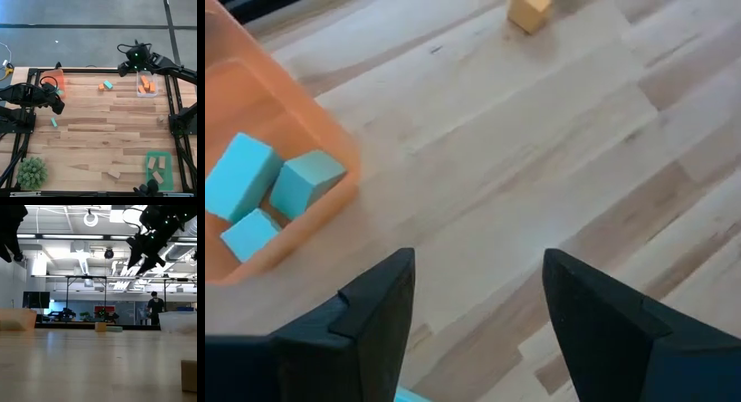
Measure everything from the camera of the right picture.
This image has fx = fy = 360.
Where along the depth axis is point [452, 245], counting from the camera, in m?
It's roughly 0.298 m from the lens.
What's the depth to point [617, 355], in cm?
Close to 7.2 cm.
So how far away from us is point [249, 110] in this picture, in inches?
I'd estimate 11.6 in.
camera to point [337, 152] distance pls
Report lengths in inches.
The camera is 11.3 in from point [337, 152].
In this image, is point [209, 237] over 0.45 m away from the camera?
no
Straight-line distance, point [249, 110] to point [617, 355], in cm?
Somewhere around 33.0 cm.
